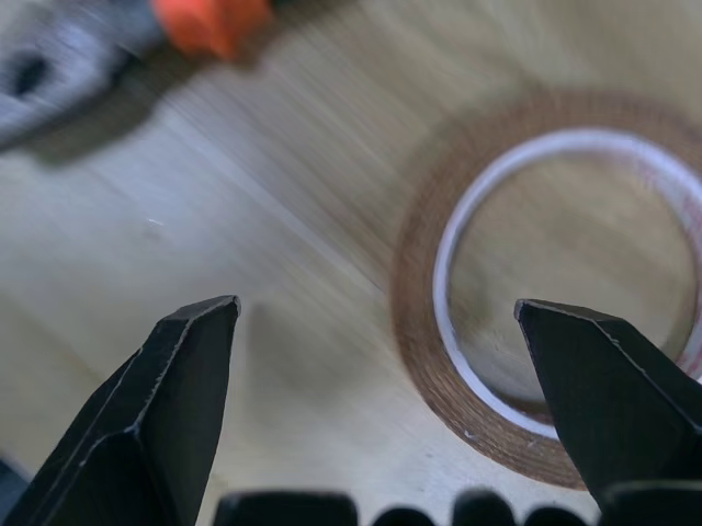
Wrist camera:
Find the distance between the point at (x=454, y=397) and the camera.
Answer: 0.12 m.
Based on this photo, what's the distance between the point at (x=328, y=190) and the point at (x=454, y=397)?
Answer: 0.07 m.
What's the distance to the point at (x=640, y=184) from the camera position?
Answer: 0.13 m.
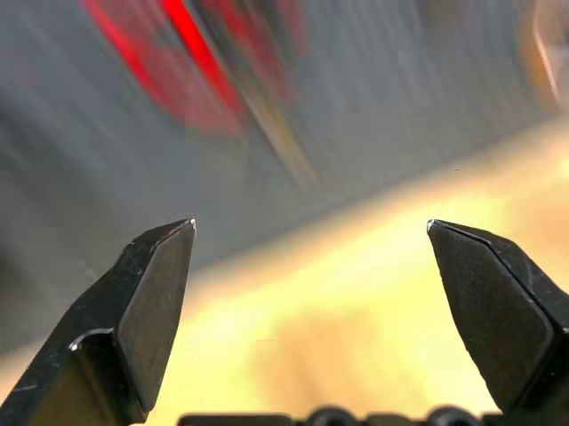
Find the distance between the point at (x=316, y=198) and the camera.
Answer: 0.37 m.
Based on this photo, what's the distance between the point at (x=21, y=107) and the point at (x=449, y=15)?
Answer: 0.34 m.
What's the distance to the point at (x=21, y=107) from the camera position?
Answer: 0.21 m.
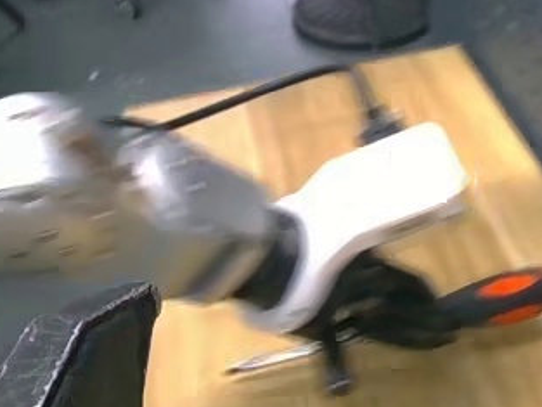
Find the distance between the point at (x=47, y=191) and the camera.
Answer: 0.24 m.
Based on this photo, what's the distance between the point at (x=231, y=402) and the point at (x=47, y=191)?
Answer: 0.16 m.
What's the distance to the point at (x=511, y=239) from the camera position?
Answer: 0.41 m.
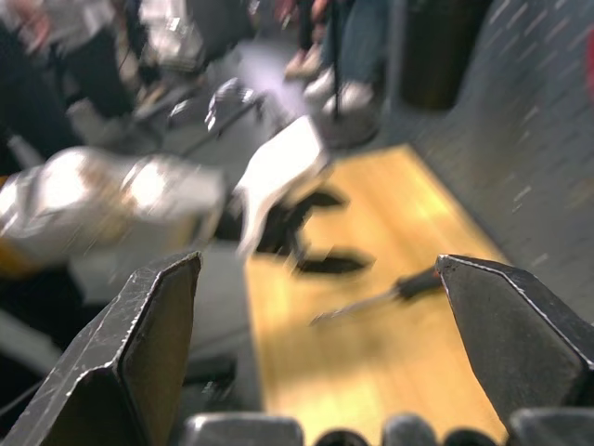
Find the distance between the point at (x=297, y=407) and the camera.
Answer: 0.31 m.
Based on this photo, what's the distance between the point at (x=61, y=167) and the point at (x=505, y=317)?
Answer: 0.28 m.
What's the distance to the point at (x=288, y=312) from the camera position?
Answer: 0.38 m.
